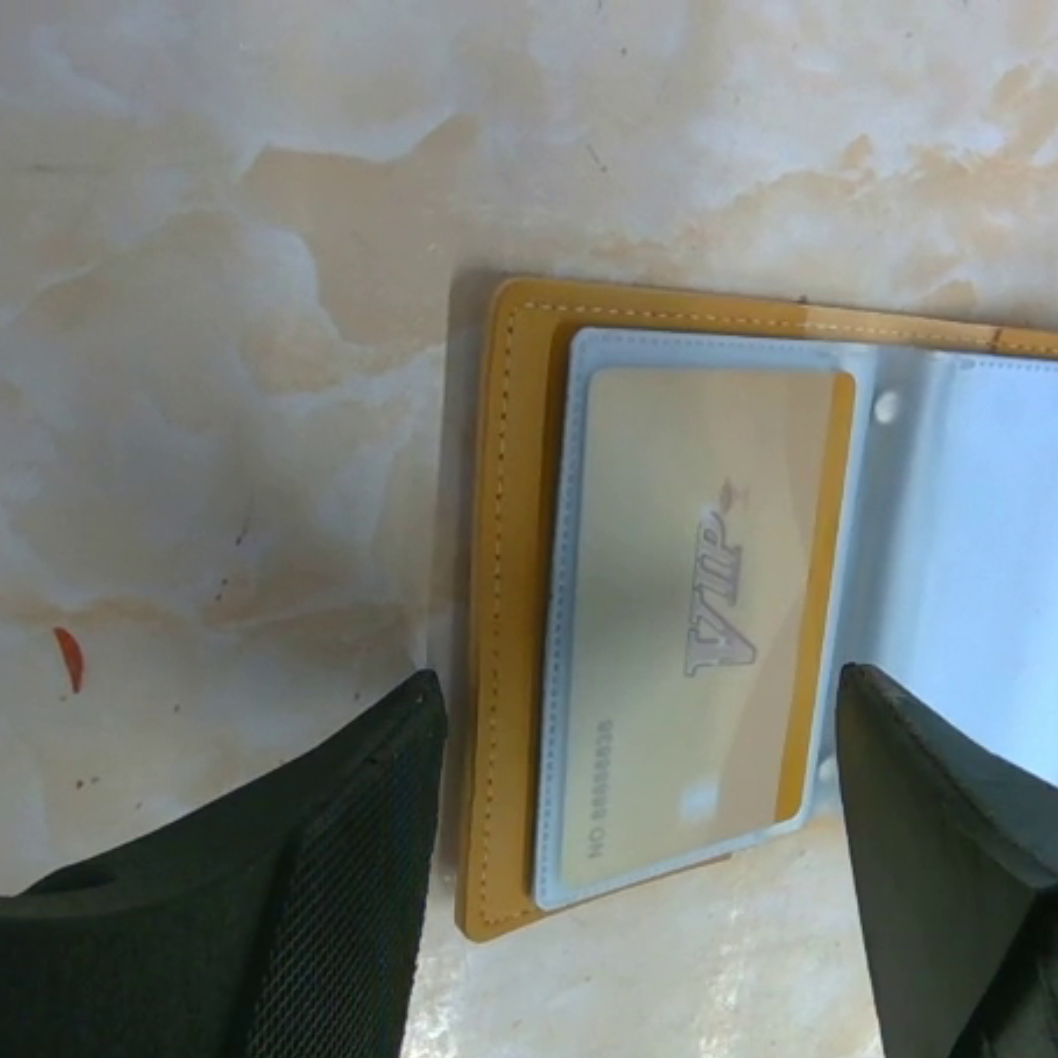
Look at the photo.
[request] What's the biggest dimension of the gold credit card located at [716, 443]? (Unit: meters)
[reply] 0.088 m
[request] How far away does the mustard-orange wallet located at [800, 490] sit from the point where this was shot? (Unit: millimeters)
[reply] 173 mm
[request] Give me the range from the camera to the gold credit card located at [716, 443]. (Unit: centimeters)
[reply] 16.1 cm
